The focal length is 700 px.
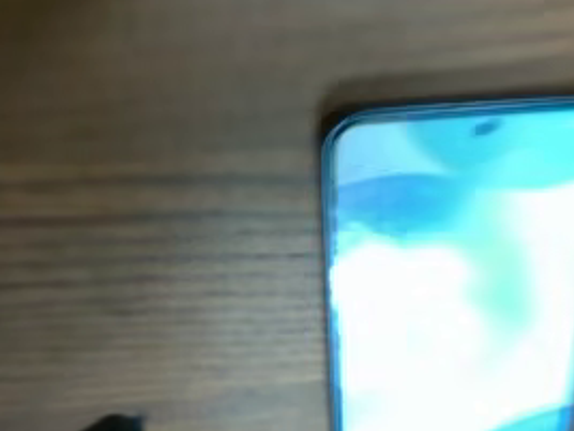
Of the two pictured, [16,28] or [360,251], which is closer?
[16,28]

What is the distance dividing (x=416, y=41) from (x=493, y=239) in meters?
0.055

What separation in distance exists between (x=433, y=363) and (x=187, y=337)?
0.222 ft

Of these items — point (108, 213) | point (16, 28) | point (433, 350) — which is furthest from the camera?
point (433, 350)

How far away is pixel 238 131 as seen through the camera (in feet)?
0.532

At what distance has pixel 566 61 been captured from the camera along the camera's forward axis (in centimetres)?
15.9

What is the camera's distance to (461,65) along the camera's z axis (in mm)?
158

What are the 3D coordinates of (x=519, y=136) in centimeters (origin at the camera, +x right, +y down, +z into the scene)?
(5.5, -1.9, 15.8)

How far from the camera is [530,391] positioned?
20.3 centimetres

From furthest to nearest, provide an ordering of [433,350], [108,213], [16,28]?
1. [433,350]
2. [108,213]
3. [16,28]

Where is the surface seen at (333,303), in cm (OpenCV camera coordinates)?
(1.2, 2.3, 18.2)

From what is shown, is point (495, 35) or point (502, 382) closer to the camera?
point (495, 35)

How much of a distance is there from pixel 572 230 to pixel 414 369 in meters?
0.059

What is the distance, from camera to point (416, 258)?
0.578ft

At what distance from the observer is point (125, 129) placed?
0.525ft

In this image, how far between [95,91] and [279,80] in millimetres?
39

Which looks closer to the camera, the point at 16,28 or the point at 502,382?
the point at 16,28

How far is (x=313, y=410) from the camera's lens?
0.682ft

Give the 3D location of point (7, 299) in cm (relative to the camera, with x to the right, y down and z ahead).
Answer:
(-6.5, 2.0, 17.9)

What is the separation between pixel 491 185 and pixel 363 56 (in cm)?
4.4

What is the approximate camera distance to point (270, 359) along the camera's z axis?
0.645ft

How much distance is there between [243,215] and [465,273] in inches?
2.34

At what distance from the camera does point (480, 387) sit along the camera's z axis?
0.200 m
